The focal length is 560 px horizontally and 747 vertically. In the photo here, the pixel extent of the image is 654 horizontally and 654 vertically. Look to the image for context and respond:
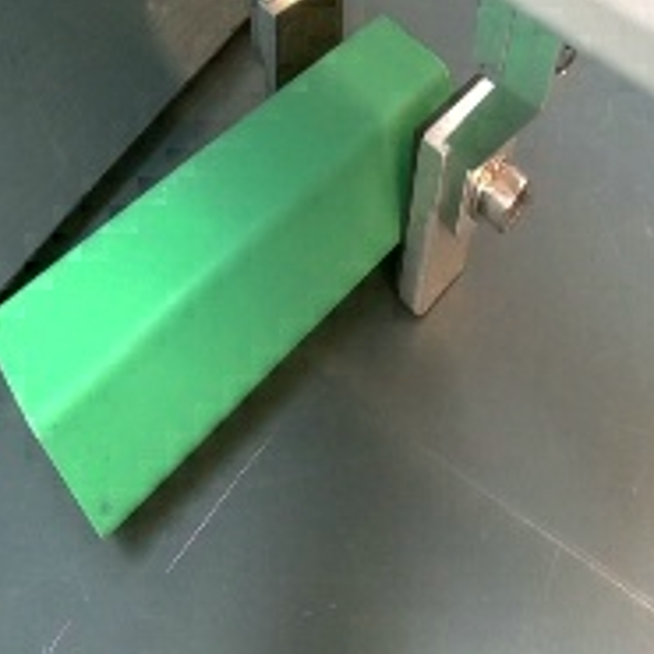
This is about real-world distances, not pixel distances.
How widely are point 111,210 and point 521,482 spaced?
4.64 inches

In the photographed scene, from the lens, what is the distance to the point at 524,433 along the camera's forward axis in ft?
0.410

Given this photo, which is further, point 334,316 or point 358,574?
point 334,316

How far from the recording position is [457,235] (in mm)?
136

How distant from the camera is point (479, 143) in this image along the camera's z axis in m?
0.123

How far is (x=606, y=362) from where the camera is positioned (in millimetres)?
133

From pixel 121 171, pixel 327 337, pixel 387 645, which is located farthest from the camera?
pixel 121 171

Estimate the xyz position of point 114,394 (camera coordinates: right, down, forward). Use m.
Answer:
(-0.041, 0.010, 0.107)

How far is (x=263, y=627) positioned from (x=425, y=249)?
73 mm

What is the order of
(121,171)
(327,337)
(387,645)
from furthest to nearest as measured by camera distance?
(121,171), (327,337), (387,645)

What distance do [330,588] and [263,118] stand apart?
0.266 feet

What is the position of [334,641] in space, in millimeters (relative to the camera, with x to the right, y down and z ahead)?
(1, 45, 106)

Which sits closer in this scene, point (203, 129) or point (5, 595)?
point (5, 595)

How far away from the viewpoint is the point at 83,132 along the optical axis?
145 millimetres

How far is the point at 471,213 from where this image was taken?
0.430 ft

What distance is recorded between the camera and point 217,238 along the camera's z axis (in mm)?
116

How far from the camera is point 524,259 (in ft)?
0.480

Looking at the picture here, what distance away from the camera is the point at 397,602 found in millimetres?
110

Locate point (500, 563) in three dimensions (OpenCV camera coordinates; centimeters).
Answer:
(3.5, 3.6, 11.3)

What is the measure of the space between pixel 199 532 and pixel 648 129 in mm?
156

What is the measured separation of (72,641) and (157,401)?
0.038 m

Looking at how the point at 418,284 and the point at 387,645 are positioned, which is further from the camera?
the point at 418,284

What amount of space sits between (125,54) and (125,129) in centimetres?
1.6
